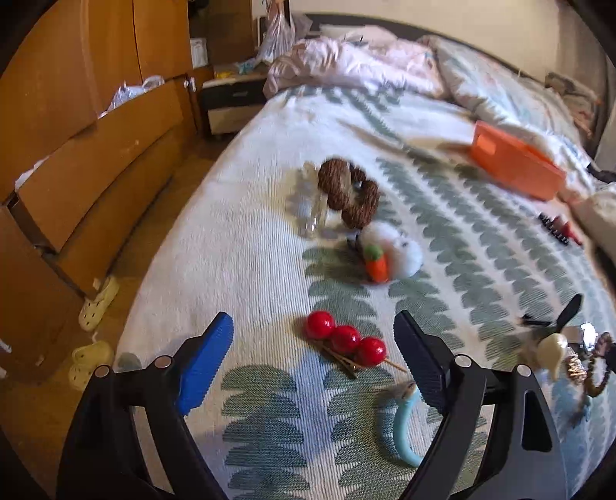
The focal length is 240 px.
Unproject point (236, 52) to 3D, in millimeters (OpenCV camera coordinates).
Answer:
(-497, -1353, 1142)

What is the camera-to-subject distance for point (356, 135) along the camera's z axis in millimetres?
371

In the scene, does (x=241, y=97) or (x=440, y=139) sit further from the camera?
(x=241, y=97)

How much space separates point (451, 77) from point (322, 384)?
111.5 centimetres

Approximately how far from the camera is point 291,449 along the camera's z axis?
0.099m

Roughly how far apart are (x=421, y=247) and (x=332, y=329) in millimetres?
124

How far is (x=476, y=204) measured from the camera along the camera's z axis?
0.256 metres

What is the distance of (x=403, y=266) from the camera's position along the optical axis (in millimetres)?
158

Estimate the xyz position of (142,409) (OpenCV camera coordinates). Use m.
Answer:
(-0.117, 0.111, 0.108)

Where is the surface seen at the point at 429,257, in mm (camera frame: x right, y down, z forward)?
(111, 6, 199)

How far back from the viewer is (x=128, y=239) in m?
0.787

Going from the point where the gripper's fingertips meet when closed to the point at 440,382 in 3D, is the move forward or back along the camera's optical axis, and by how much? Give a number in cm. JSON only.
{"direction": "back", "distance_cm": 6.8}

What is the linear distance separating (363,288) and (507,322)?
5.41 inches

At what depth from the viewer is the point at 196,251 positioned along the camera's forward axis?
0.204 meters

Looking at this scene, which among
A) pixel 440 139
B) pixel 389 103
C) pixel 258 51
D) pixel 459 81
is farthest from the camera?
pixel 258 51

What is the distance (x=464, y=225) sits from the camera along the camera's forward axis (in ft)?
0.732

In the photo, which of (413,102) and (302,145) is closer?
(302,145)

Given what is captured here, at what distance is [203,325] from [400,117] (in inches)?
22.82

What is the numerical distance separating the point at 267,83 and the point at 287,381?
1.024 meters

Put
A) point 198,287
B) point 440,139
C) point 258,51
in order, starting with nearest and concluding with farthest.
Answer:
1. point 198,287
2. point 440,139
3. point 258,51

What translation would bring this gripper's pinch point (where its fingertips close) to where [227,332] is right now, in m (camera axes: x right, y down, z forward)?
(-0.039, 0.004, -0.025)

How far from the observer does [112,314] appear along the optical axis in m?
0.587

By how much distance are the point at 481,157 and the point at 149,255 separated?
1.012m

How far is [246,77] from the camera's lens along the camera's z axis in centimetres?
108.5

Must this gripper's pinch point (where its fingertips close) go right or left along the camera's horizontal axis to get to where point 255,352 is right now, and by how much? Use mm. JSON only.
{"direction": "left", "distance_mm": 34}

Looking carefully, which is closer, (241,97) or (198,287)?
(198,287)

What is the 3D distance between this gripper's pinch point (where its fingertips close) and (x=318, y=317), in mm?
15
